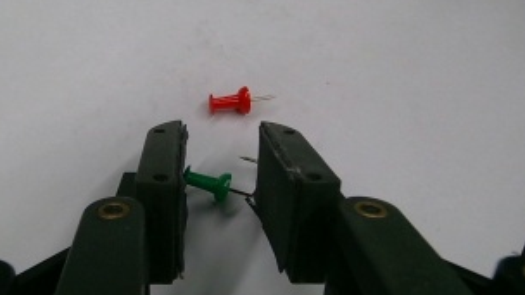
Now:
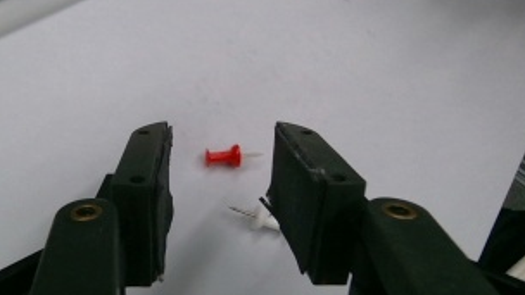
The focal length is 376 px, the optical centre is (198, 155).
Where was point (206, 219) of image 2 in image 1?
[213, 172]
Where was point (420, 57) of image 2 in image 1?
out of view
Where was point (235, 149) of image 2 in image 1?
[244, 92]
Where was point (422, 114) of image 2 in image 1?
[457, 47]
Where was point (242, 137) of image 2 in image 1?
[251, 80]
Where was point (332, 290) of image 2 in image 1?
hidden
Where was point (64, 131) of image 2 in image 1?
[48, 84]
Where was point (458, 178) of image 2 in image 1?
[506, 115]
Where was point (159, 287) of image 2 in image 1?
hidden
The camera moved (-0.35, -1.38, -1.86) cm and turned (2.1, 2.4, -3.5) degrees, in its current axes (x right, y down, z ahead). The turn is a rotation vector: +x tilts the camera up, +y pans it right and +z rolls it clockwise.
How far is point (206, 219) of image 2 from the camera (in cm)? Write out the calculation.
In image 1: (213, 172)
Lens distortion: small
With the camera's turn undone = (213, 172) rotated by (-2.1, -2.4, 3.5) degrees = (196, 186)
Shift in y = 186 − 219 = -33 px
Pixels from centre = 186 − 155 = 31 px
Depth = (focal length × move down − pixels from centre × move ahead) ÷ shift = (376 × (-1.38) − 31 × (-1.86)) ÷ (-33) = (-518.88 − (-57.66)) ÷ (-33) = -461.22 ÷ (-33) = 14.0 cm
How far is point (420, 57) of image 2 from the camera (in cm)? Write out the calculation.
In image 1: out of view, so can't triangulate
Depth by eye ≈ 20.9 cm
